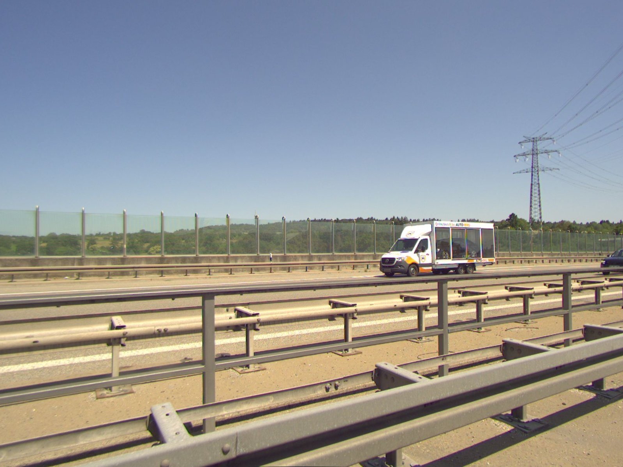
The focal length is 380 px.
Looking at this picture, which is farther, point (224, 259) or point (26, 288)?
point (224, 259)

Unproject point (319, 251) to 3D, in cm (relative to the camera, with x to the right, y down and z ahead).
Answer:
(59, 130, 2767)

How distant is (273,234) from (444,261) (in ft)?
135

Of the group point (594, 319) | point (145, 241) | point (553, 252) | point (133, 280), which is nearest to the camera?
point (594, 319)

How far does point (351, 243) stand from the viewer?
2923 cm

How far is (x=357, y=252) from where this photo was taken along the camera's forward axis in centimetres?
2942

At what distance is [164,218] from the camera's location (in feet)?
72.4

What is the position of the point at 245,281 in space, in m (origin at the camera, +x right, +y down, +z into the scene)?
(-2.81, 1.98, 16.30)

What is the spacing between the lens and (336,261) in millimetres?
26888

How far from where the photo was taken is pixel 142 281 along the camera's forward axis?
57.6 ft

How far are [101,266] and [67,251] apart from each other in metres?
2.12

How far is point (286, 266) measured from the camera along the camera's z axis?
26.0 metres

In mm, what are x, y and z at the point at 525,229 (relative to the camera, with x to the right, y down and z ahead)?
(23231, -381, 42199)

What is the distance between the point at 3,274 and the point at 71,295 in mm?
9417

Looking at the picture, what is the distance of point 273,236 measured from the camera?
61070 millimetres

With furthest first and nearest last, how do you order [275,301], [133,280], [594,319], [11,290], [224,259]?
[224,259], [133,280], [11,290], [275,301], [594,319]

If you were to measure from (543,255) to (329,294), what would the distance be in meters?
38.3

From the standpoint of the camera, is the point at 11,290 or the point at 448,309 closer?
the point at 448,309

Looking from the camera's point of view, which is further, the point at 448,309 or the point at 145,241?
the point at 145,241

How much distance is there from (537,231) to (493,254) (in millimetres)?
23087

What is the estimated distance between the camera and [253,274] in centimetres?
2173

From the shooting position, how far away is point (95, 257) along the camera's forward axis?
20.1 m

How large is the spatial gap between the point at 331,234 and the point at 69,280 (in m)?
16.7
